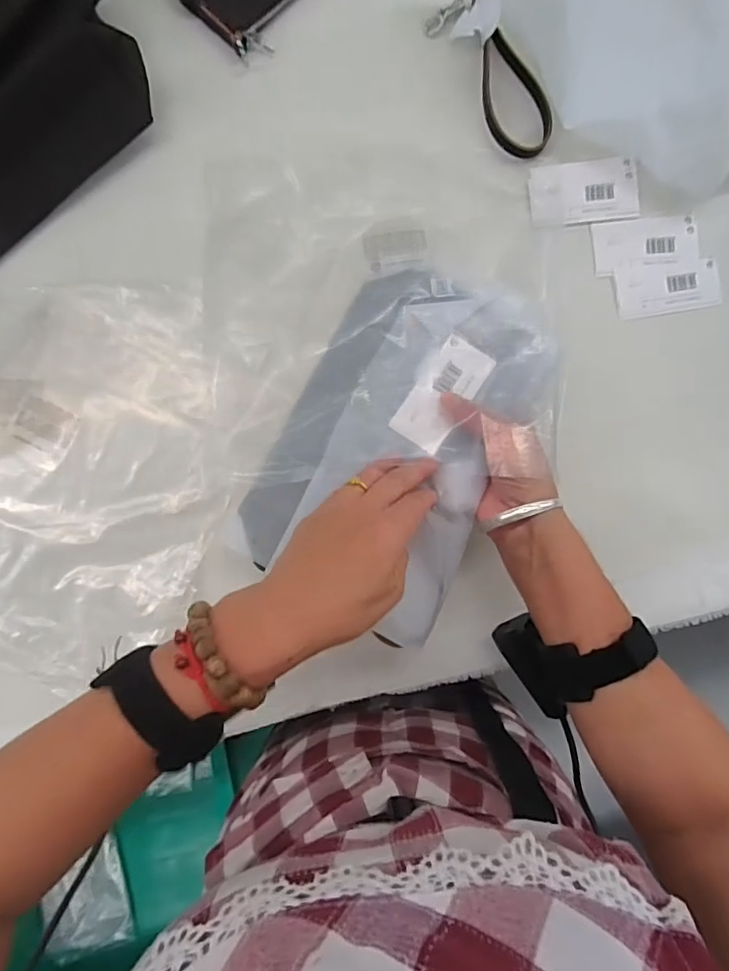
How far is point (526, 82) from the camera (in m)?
0.43
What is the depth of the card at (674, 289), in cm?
43.1
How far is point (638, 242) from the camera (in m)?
0.43
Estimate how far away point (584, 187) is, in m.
0.43
